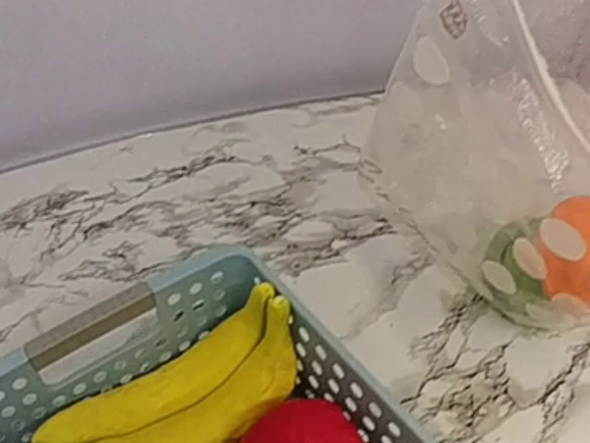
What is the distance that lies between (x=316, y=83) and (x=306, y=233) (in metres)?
0.236

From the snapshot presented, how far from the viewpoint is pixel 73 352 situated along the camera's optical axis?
0.947 ft

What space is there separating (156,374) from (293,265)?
0.154 meters

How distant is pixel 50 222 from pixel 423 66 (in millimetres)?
333

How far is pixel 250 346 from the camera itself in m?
0.322

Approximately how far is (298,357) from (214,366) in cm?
5.1

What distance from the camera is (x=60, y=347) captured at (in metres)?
0.281

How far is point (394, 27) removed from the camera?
0.618 m

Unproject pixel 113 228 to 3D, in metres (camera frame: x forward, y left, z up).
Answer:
(0.456, 0.154, -0.004)

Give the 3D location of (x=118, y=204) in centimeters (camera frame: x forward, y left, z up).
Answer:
(47.8, 15.6, 1.8)

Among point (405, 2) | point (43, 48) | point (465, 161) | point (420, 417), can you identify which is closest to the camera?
point (465, 161)

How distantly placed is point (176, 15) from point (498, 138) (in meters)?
0.353

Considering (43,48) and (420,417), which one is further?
(43,48)

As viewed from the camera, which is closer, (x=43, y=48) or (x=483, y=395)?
(x=483, y=395)

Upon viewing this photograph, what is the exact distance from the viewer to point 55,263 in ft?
1.397

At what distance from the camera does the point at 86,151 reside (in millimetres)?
531

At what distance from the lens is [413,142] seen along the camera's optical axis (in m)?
0.356

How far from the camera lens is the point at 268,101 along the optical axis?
623 mm

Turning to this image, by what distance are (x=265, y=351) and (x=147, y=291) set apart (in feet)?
0.247

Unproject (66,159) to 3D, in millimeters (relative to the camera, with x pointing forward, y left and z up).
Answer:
(520, 225, 65)

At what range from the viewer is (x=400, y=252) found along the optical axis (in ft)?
1.498

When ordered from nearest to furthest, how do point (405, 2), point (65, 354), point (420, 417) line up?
point (65, 354) → point (420, 417) → point (405, 2)
